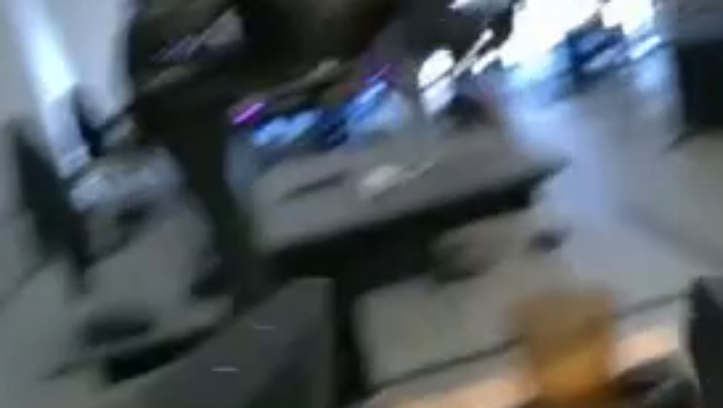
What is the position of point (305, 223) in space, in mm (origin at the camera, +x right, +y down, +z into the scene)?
(-83, 30, 1369)

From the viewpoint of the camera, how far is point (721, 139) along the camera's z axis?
4985mm

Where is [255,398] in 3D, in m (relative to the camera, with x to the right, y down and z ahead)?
(-0.009, 0.017, 0.078)

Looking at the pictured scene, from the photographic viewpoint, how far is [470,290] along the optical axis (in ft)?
12.190

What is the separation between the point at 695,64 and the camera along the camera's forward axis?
15.764 ft

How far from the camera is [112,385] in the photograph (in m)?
1.290

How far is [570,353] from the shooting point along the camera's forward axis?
2.299 feet

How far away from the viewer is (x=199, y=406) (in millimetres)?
74

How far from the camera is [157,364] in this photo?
4.174 feet

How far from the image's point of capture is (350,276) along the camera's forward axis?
1.305 meters

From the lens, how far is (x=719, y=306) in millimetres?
95

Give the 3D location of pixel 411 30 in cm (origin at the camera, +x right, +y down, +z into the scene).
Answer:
(2.3, -7.8, 38.4)
